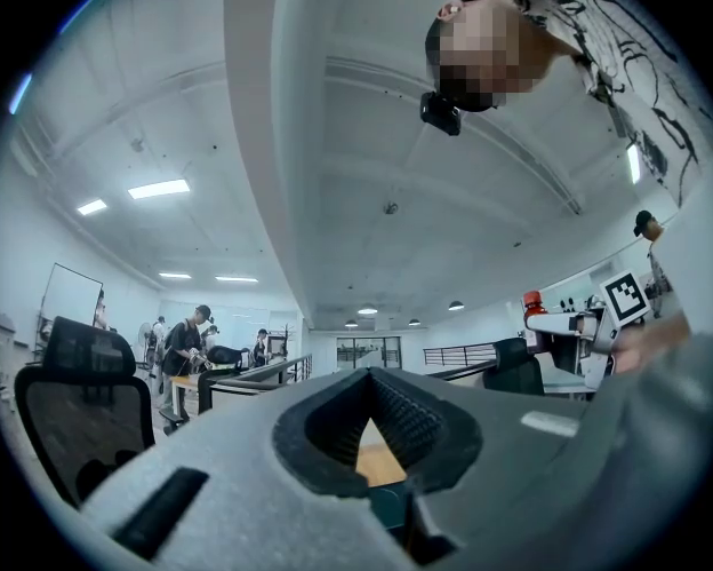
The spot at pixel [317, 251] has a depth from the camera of 4.20 m.
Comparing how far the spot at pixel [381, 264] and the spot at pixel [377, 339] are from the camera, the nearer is the spot at pixel [381, 264].
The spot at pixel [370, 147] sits 1.96 m from the camera.
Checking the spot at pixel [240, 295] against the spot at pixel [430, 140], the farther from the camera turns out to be the spot at pixel [240, 295].
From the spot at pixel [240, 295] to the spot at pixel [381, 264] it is 4.56 m.
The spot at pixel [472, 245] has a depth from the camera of 3.98 m.
